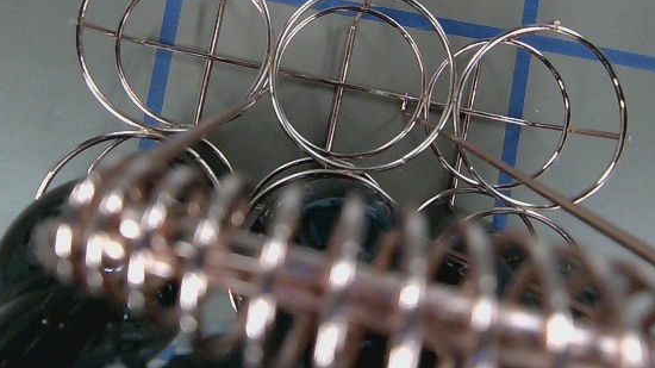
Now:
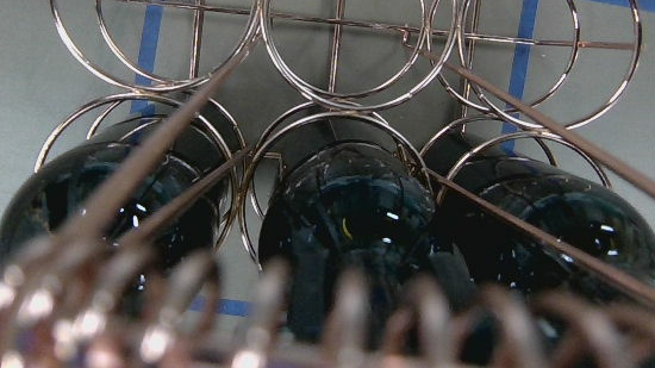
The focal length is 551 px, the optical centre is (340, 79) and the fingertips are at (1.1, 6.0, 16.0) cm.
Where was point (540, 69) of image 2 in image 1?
[531, 145]
